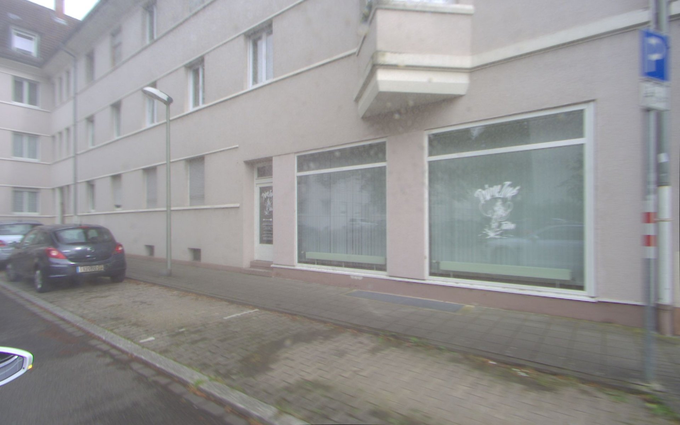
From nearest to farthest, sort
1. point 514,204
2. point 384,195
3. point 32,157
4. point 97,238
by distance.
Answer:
point 514,204, point 384,195, point 97,238, point 32,157

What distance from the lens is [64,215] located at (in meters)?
20.1

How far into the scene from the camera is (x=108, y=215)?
15523 mm

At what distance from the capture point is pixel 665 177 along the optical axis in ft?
13.9

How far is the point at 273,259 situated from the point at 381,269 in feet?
10.1

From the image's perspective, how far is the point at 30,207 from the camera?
20.1 meters

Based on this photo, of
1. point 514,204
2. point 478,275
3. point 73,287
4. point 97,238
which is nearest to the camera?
point 514,204

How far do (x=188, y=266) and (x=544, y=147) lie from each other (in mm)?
9923

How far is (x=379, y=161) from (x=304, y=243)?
2842 millimetres

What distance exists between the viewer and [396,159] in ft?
21.9

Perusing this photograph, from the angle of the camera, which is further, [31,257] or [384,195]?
[31,257]

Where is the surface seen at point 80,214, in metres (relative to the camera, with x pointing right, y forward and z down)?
(-13.30, 17.80, -0.20)

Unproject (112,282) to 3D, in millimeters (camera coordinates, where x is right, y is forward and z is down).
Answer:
(-5732, 8755, 1525)

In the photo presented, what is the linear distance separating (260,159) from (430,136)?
471 centimetres

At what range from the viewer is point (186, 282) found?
325 inches

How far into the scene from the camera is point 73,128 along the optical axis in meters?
18.5

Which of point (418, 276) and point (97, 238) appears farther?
point (97, 238)

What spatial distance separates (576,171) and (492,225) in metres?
1.38

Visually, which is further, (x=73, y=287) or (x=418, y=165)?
(x=73, y=287)

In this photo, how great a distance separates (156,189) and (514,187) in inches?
482

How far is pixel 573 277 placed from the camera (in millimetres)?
5209

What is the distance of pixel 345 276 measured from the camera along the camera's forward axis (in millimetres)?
7423

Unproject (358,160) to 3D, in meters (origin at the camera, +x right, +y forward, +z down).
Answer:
(0.39, 7.61, -1.24)
